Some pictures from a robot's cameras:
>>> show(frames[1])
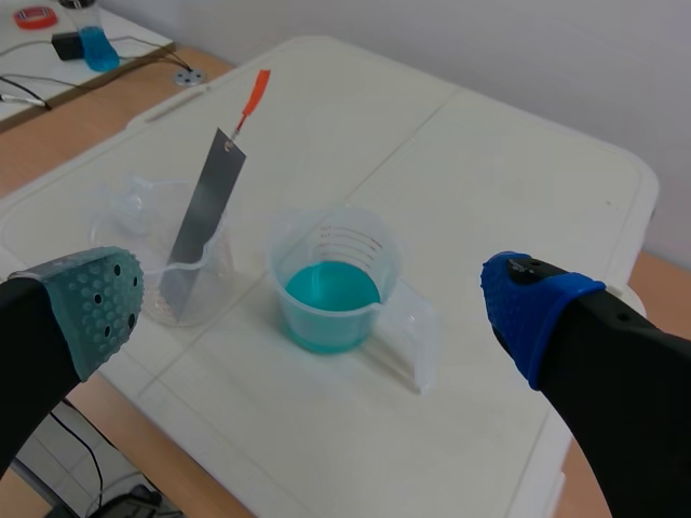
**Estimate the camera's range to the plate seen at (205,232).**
about 30.8 cm

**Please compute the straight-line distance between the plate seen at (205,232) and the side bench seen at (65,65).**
about 94.1 cm

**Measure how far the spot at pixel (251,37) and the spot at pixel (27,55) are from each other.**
about 53.2 cm

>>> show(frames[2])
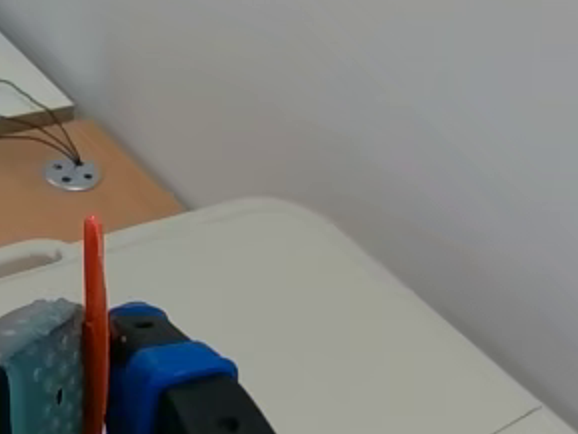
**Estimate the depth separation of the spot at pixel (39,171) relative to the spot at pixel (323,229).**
about 34.9 cm

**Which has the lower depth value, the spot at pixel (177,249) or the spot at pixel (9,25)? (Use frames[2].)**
the spot at pixel (177,249)

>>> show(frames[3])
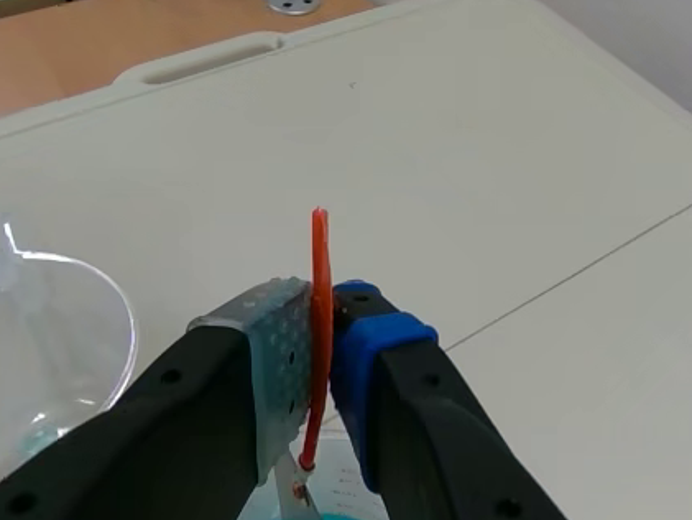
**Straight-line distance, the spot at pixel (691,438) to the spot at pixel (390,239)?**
about 18.5 cm

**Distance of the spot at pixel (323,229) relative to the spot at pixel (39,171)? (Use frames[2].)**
about 49.7 cm

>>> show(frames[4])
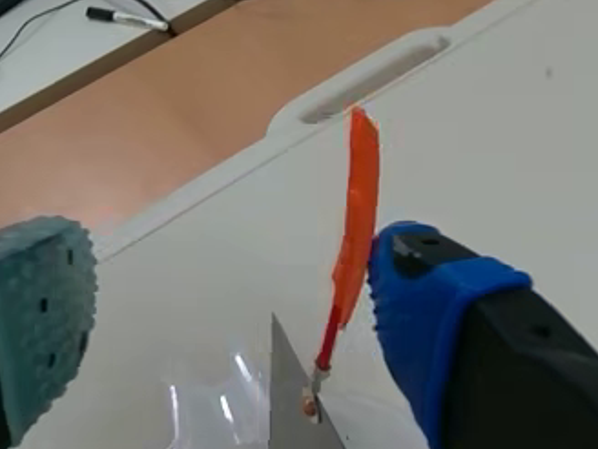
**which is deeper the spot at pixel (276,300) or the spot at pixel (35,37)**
the spot at pixel (35,37)

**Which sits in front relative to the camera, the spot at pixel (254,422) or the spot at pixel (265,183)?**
the spot at pixel (254,422)

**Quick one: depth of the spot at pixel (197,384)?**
about 31.4 cm

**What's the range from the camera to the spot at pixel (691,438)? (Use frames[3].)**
about 29.7 cm

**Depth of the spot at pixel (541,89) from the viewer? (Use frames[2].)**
about 62.8 cm

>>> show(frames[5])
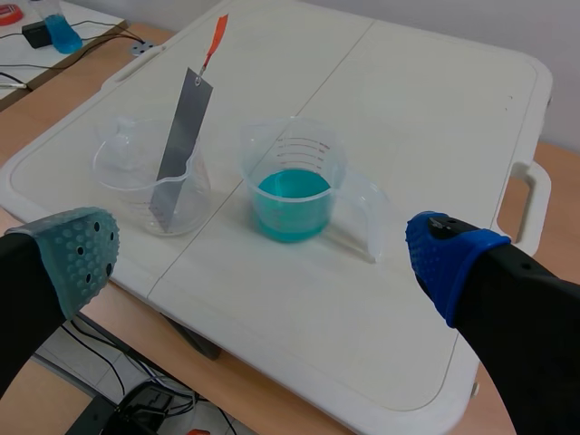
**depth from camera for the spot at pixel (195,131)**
about 30.5 cm

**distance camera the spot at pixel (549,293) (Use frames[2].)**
about 65.7 cm

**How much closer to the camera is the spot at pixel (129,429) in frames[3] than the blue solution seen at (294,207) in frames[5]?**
21.6 cm

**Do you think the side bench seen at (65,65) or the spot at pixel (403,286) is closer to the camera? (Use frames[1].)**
the spot at pixel (403,286)

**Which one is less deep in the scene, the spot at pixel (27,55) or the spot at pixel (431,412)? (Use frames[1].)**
the spot at pixel (431,412)

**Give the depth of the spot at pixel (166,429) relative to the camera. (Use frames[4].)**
about 30.3 cm

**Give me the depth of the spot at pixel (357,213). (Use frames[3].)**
about 37.4 cm

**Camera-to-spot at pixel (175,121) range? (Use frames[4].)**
about 78.6 cm

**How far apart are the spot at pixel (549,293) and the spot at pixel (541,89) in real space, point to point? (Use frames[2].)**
about 15.9 cm

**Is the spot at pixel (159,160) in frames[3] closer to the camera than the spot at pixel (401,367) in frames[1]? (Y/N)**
N

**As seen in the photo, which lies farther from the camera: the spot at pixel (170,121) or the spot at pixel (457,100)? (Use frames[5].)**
the spot at pixel (457,100)

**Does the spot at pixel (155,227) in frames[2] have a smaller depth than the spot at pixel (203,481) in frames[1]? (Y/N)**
N

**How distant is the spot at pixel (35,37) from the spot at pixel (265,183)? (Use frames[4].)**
about 69.6 cm

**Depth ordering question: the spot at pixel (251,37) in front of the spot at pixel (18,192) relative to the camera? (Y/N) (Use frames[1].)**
N

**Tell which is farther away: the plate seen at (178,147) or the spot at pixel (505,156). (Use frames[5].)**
the spot at pixel (505,156)

